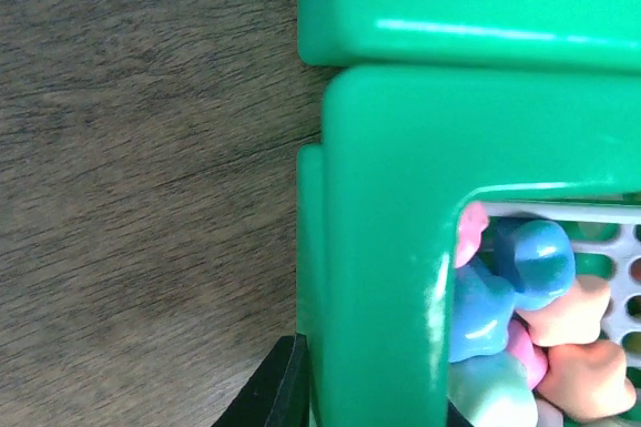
- gripper-frame offset to the glossy green plastic bin at column 423, row 142 (centimeters): 1.1 to the right, 5.4 up, 1.5 back
